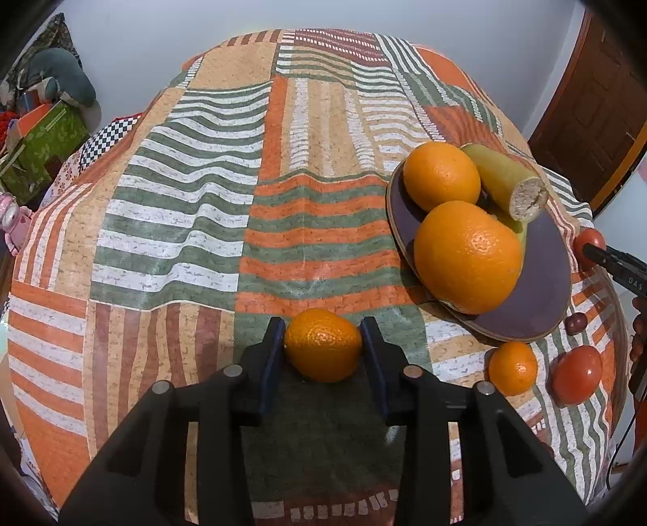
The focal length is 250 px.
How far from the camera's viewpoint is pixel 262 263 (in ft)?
0.501

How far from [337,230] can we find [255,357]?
0.108 metres

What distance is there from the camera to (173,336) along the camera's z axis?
0.371 feet

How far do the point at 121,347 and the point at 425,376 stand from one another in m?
0.172

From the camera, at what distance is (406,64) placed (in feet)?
1.162

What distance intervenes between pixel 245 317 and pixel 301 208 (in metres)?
0.087

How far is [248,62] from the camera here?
10.41 inches

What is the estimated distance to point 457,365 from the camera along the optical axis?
0.120 meters

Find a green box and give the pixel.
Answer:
[45, 141]

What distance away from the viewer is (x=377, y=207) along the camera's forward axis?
0.174 metres

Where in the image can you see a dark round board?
[542,279]

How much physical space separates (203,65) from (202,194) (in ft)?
0.913

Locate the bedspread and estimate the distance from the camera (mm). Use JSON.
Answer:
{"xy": [283, 162], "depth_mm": 199}

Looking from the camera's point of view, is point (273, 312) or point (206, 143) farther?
point (206, 143)

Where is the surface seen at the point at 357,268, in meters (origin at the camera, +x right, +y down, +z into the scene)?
(0.020, 0.005, 0.155)

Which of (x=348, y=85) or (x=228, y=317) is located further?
(x=348, y=85)

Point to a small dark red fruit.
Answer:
[576,321]

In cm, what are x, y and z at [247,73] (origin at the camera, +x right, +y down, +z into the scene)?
(-10.6, -25.6, 25.9)

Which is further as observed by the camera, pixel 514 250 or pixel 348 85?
pixel 348 85

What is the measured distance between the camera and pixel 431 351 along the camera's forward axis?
0.413 feet

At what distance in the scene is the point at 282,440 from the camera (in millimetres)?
91
